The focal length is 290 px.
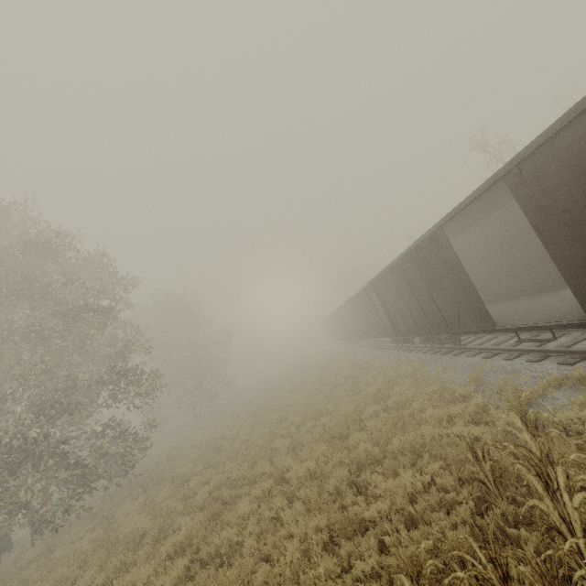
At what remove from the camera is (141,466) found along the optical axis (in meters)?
19.8

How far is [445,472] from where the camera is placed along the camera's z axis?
6125mm

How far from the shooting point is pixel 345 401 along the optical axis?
47.0 feet

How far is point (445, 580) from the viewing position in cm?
266

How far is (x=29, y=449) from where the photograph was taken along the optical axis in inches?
402

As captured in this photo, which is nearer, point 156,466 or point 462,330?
point 462,330

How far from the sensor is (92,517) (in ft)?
42.9

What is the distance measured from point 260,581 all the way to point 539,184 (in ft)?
29.5

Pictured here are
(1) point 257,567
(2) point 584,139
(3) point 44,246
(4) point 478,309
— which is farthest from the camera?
(3) point 44,246

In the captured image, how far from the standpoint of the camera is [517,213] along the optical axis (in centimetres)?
1024

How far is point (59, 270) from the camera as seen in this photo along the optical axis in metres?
13.9

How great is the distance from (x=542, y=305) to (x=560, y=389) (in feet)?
10.2

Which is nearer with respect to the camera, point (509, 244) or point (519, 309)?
point (519, 309)

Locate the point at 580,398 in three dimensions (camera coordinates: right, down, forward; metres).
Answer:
(5.53, 2.04, 5.65)

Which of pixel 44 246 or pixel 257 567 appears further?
pixel 44 246

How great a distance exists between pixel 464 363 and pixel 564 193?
750 centimetres

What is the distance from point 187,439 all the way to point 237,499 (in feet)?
52.4

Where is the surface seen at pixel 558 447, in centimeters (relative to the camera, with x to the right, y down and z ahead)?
(445, 259, 491)

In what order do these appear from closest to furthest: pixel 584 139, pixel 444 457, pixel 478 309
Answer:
pixel 584 139 → pixel 444 457 → pixel 478 309

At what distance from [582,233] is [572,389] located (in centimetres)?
347

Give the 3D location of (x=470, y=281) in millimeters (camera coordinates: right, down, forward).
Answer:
(5329, -344, 8812)

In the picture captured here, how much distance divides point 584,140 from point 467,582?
21.1 ft
